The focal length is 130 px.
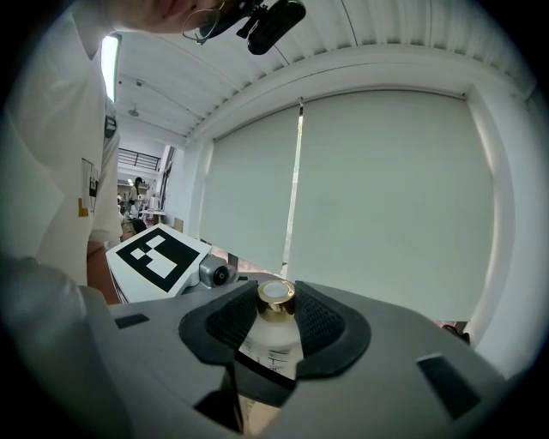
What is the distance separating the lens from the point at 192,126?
239.8 cm

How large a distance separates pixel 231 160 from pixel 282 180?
3.666 feet

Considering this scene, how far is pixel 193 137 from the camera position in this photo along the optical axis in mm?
2476

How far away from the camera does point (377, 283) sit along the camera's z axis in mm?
803

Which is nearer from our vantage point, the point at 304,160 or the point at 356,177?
the point at 356,177

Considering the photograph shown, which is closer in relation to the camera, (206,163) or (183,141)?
(206,163)

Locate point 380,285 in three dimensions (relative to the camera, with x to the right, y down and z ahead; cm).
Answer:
(83.0, 53.3, 78.8)

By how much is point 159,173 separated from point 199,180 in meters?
7.232

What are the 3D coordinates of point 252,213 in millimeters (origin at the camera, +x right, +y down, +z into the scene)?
(-281, -68, 1588)

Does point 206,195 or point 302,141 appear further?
point 206,195

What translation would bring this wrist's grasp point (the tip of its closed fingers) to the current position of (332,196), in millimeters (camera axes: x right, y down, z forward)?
(510, -245, 972)

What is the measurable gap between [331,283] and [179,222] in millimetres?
3082

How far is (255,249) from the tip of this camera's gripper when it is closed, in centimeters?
147.1

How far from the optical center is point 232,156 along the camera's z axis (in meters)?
1.954

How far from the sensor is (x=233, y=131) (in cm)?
202.3

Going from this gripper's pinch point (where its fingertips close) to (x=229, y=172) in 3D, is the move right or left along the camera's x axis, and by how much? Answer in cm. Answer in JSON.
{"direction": "left", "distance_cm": 72.5}

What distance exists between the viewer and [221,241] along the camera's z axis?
1.921 metres

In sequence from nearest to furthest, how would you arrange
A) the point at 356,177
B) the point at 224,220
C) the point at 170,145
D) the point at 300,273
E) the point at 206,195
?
1. the point at 356,177
2. the point at 300,273
3. the point at 224,220
4. the point at 206,195
5. the point at 170,145

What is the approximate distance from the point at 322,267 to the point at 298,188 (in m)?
0.793

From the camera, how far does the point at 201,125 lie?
2.232 meters

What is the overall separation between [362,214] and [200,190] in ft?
8.726

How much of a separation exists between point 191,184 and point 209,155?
0.719 m

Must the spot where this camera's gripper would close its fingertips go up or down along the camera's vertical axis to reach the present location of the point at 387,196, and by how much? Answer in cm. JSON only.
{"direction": "up", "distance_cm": 22.3}

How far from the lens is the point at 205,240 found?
2.225 meters

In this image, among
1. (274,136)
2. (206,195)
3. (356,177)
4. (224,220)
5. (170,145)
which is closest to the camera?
(356,177)

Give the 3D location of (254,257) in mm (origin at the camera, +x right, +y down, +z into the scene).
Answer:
(-254, 475, 1522)

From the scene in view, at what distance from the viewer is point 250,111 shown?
1.629m
